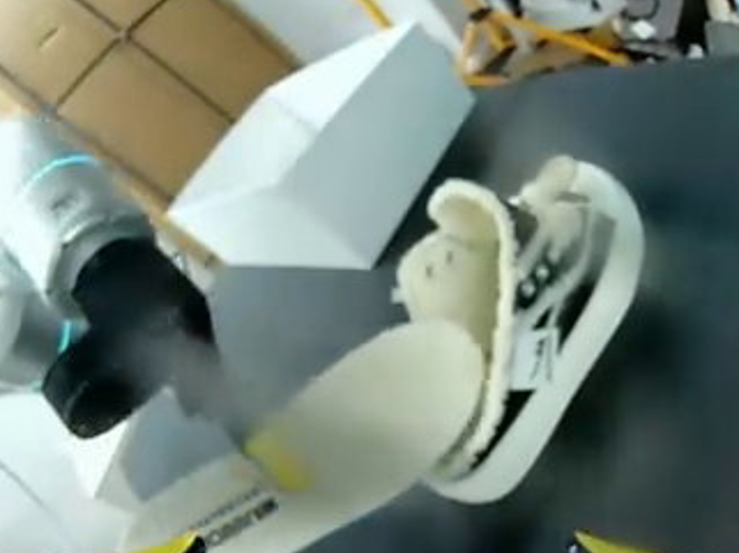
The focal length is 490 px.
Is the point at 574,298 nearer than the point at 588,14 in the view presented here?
Yes

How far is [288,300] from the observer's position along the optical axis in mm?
597

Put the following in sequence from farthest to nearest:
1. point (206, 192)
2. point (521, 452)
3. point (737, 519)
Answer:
point (206, 192) > point (521, 452) > point (737, 519)

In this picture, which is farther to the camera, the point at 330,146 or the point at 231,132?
the point at 231,132

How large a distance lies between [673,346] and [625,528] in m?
0.118

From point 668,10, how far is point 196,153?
5.350ft

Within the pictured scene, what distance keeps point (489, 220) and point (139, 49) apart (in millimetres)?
1533

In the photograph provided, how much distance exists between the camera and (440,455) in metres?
0.251

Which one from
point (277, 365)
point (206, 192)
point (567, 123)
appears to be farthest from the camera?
point (206, 192)

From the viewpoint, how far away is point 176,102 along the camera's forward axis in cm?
143.4

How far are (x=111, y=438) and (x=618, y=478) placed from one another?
4.055 feet

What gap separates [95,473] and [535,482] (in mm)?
1217

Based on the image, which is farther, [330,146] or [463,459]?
[330,146]

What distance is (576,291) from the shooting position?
0.280 meters

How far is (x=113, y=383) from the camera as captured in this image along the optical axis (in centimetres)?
24.4

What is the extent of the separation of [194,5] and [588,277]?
170.5 cm

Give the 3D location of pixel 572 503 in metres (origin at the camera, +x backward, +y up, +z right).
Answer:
(-0.243, -0.127, 0.118)

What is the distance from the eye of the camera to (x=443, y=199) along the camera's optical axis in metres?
0.273

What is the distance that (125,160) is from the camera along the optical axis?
1.345 m

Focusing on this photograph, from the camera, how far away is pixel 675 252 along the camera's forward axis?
0.989 ft

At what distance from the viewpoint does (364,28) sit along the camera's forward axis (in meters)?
2.009

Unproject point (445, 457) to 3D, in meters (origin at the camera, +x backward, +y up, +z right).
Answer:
(-0.262, -0.102, 0.043)

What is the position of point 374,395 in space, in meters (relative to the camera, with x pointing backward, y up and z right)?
(-0.254, -0.063, 0.002)
